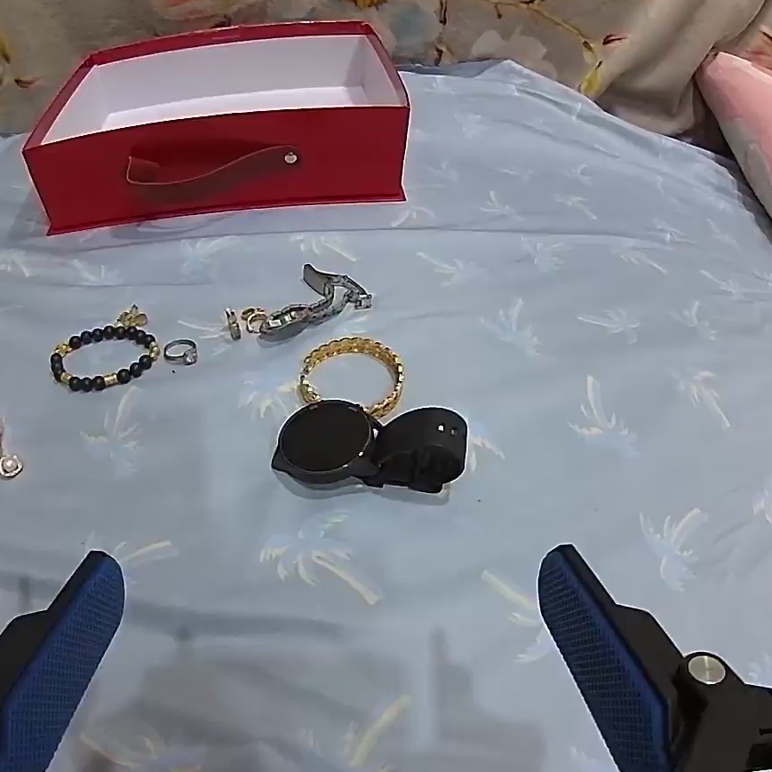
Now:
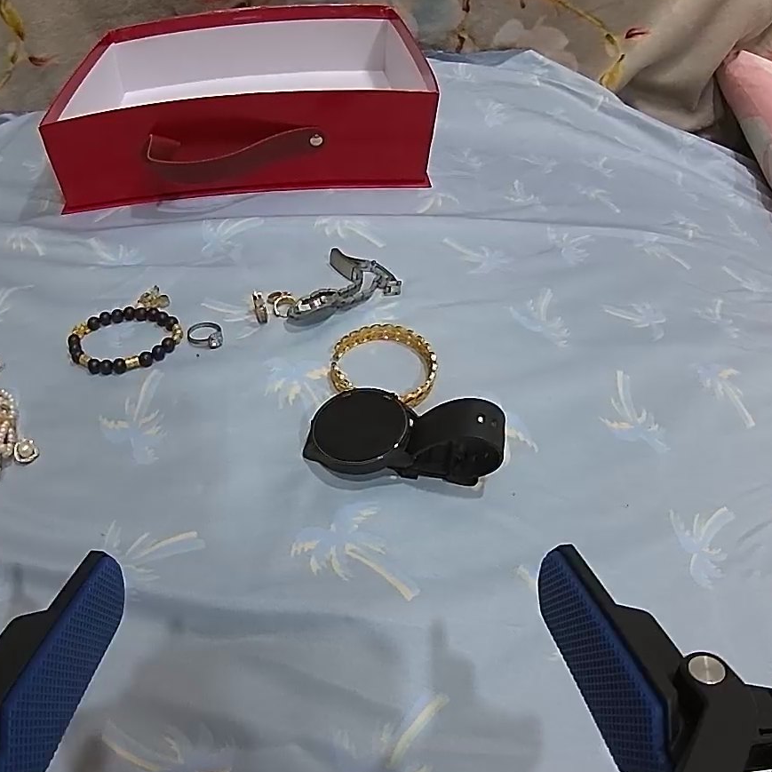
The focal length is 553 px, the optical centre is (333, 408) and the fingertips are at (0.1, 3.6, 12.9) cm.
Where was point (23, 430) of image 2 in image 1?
[8, 446]
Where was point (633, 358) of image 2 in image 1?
[606, 364]
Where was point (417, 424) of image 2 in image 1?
[382, 434]
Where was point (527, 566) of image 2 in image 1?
[492, 571]
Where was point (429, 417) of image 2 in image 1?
[393, 427]
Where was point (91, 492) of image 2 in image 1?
[74, 504]
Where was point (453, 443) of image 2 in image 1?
[418, 452]
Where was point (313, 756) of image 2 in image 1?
[281, 754]
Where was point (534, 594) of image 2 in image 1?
[525, 596]
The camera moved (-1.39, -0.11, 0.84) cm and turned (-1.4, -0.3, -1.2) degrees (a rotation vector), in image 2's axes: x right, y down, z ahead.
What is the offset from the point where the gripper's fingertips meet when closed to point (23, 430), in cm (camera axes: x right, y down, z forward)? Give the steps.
In image 1: (8, 446)
Lens distortion: too large to triangulate
Depth ≈ 26.6 cm
Right of the camera ≈ -16.8 cm
Down from the camera ≈ 1.2 cm
From the fingertips = (right, down, depth) - fingertips = (-16.8, 1.2, 26.6) - (0.1, 3.6, 12.9) = (-16.9, -2.4, 13.7) cm
If I closed now, would that point be between the fingertips? no
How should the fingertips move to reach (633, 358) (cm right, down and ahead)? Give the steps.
In image 1: (606, 364)
Lens distortion: too large to triangulate
Depth ≈ 30.6 cm
Right of the camera ≈ 18.6 cm
Down from the camera ≈ -3.1 cm
From the fingertips = (right, down, depth) - fingertips = (18.6, -3.1, 30.6) - (0.1, 3.6, 12.9) = (18.5, -6.7, 17.7) cm
If I closed now, would that point be between the fingertips? no
